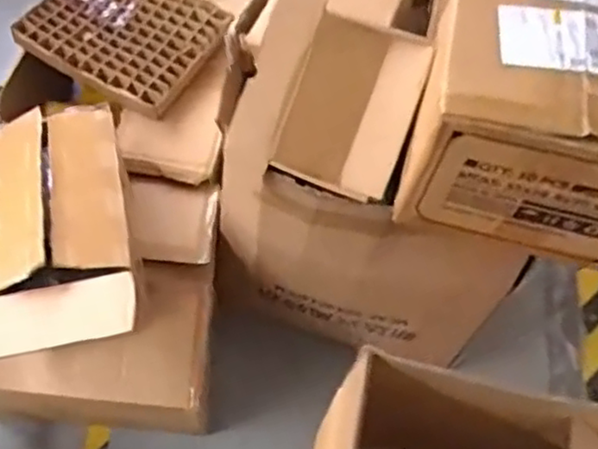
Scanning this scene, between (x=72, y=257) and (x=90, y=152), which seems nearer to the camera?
(x=72, y=257)

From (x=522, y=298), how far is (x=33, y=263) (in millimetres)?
997

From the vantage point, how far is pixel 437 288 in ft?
3.76

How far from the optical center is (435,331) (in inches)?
50.34

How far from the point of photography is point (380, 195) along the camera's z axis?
93.0 centimetres

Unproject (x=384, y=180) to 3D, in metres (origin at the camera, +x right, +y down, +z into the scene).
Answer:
(0.108, -0.057, 0.922)

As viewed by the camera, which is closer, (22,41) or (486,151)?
(486,151)

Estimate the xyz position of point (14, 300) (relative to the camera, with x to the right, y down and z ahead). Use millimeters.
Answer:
(-396, 106, 921)

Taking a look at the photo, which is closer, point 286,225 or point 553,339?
point 286,225

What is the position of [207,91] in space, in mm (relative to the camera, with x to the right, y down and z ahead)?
(-180, -261, 1338)

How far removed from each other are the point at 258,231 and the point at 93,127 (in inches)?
12.98

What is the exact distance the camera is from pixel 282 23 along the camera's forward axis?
0.90 metres

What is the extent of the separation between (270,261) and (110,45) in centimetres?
56.0

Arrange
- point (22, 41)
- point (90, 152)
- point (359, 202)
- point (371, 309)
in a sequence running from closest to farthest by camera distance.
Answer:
point (359, 202) → point (90, 152) → point (371, 309) → point (22, 41)

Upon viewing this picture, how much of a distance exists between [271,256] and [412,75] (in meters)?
0.42

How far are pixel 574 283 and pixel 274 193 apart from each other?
2.598ft

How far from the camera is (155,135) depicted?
1320mm

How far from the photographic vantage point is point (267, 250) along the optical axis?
117.7 centimetres

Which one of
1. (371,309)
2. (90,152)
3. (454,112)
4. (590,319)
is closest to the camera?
(454,112)

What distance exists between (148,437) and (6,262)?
1.660 feet

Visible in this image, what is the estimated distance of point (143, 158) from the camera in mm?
1315

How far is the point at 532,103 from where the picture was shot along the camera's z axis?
2.536ft

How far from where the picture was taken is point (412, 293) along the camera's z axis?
1164 mm
